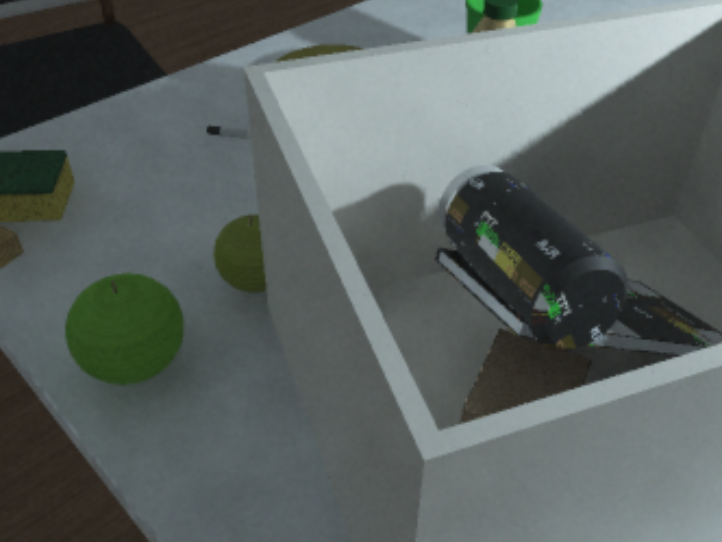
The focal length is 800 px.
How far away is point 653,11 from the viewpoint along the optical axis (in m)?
0.567

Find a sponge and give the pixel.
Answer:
[9,186]

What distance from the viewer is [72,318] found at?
561 millimetres

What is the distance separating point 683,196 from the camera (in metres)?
0.716

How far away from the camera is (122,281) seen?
0.571 metres

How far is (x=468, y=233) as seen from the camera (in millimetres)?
532

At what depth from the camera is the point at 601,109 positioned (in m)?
0.613

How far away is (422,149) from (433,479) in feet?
1.049

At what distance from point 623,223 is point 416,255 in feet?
0.682

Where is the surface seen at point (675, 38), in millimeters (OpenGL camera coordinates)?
(240, 178, -587)

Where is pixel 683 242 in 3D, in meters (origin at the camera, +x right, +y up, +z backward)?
(0.296, 0.026, -0.709)

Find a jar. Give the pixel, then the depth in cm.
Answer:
(533, 257), 47.3 cm

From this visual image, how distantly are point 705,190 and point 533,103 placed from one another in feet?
0.688

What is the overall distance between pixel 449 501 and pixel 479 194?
10.24 inches

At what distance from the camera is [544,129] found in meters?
0.607

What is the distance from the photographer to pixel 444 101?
21.92 inches
